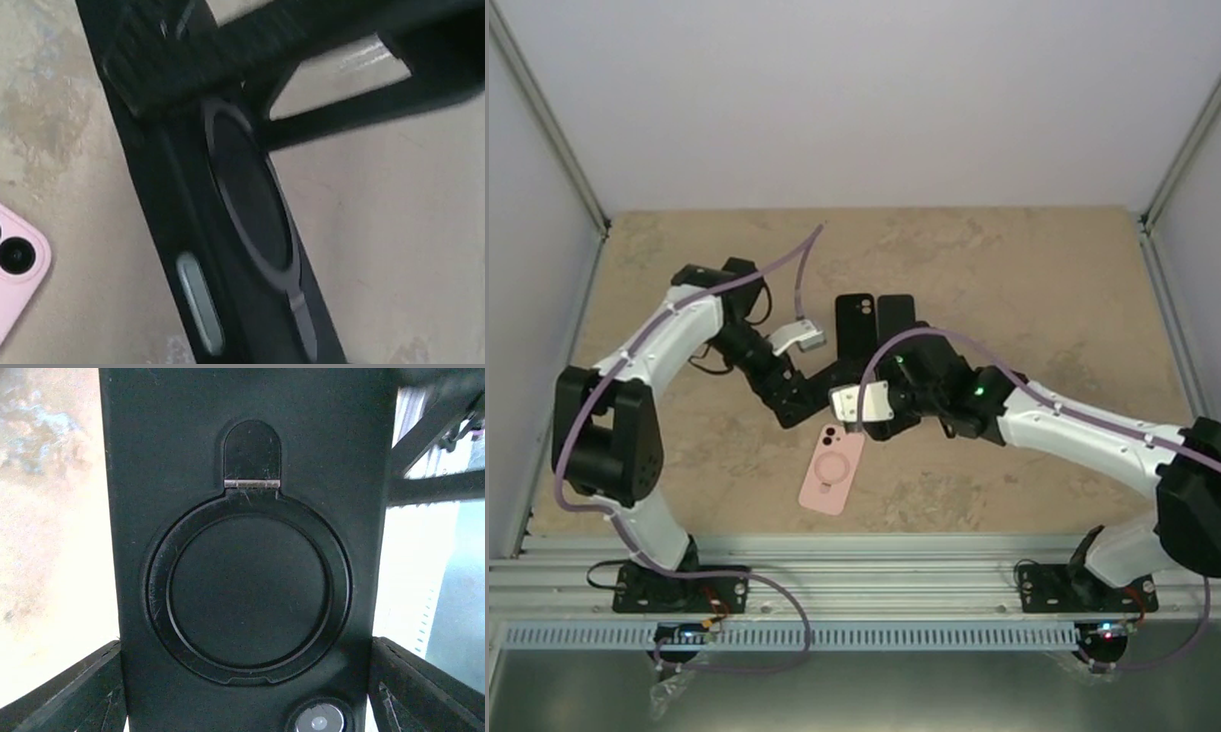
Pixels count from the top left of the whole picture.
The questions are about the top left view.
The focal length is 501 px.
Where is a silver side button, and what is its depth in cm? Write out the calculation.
Location: (200, 302)
Opposite edges: (182, 252), (218, 354)
Size in pixels = sqrt((218 - 182)^2 + (354 - 252)^2) = 108 px
Physical size: about 2.1 cm
Distance = focal length * physical size / size in pixels = 501 * 2.1 / 108 = 9.7 cm
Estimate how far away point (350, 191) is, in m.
0.391
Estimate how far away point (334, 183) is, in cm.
37.8
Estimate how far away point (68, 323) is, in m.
0.240
